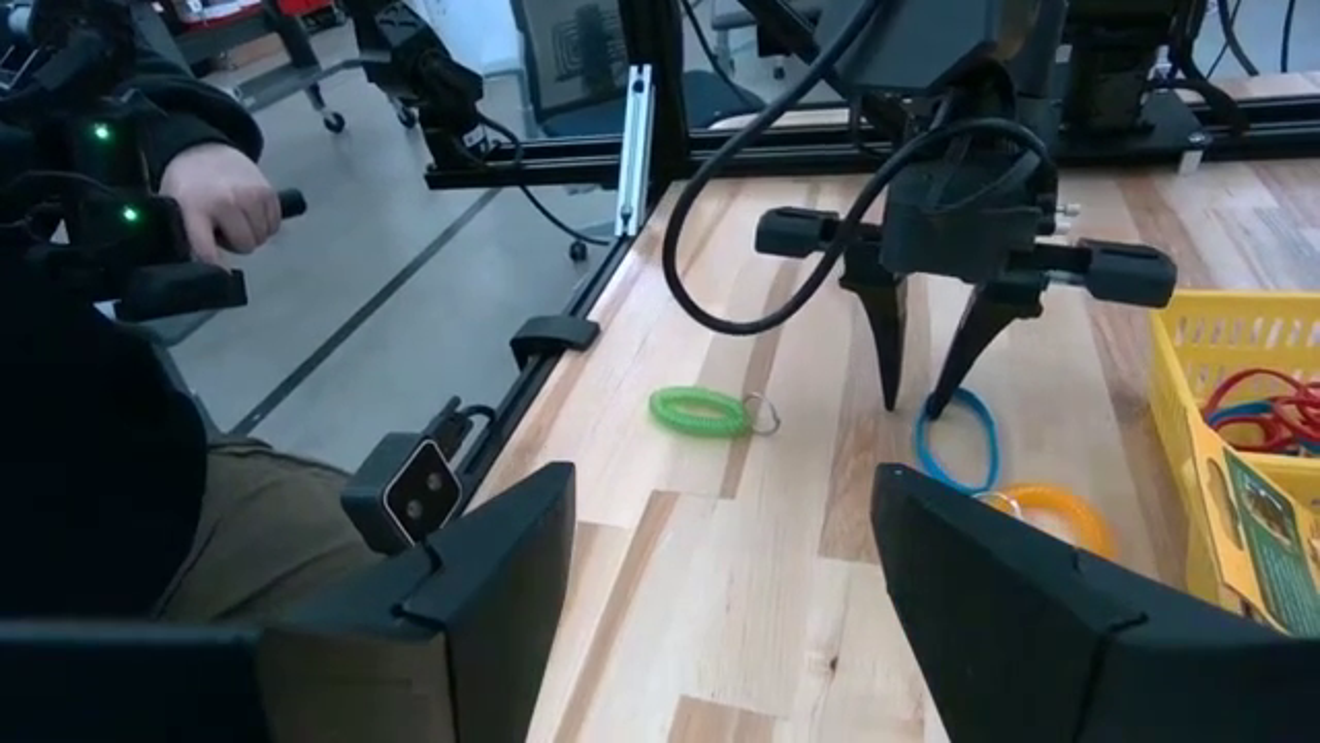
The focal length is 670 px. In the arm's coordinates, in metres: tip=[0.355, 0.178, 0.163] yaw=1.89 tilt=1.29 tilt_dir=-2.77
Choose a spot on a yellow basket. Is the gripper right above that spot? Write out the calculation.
Yellow basket: at (1222, 331)
Where the gripper would land: below the picture
Offset right in the picture ~ 0.231 m
Offset up in the picture ~ 0.187 m
Picture right, in the arm's axes = (cos(yaw), sin(yaw)) = (cos(1.89), sin(1.89)) = (-0.314, 0.949)
Picture up, in the arm's axes = (-sin(yaw), cos(yaw)) = (-0.949, -0.314)
Move = offset right * picture right + offset up * picture up = 0.231 * (-0.314, 0.949) + 0.187 * (-0.949, -0.314) = (-0.250, 0.161) m
New position = tip + move = (0.355, 0.178) + (-0.250, 0.161) = (0.105, 0.339) m
Distance to move = sqrt((-0.250)**2 + 0.161**2) = 0.297 m
Lined up (within 0.02 m)? 0.297 >= 0.02, so no
